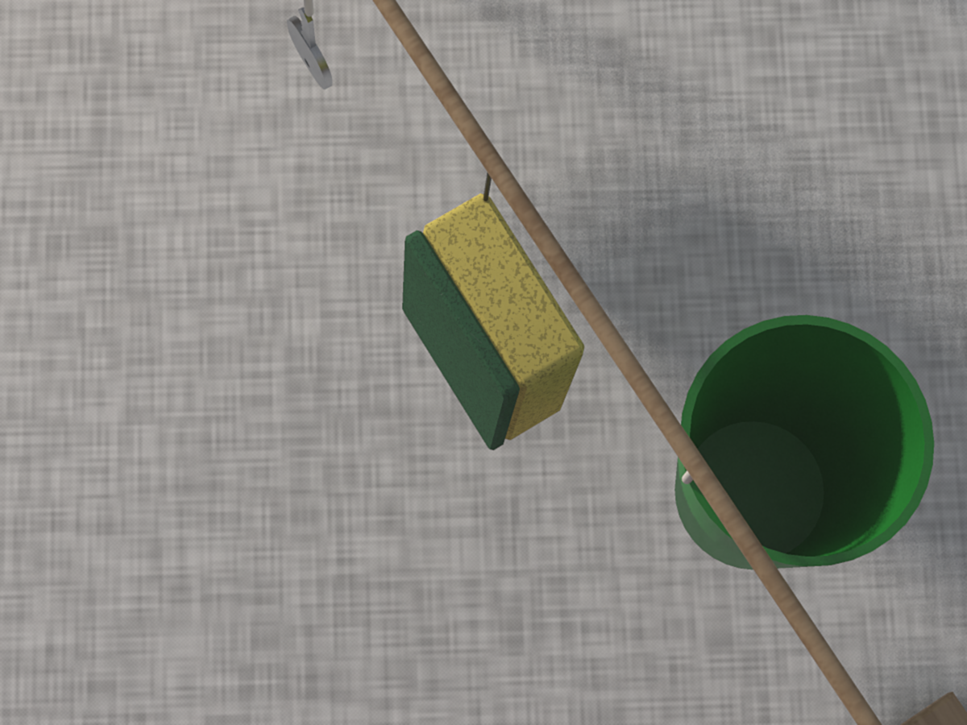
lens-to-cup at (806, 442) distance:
29.8in
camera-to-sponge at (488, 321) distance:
27.0in
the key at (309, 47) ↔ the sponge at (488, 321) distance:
6.9in
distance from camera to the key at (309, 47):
32.0in
